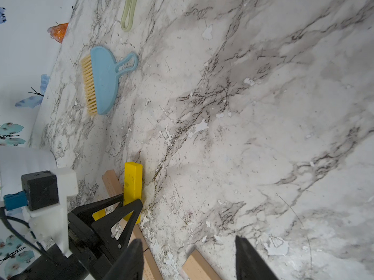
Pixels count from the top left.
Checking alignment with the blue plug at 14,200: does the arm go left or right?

Left

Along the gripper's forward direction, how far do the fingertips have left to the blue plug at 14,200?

Around 6.9 centimetres

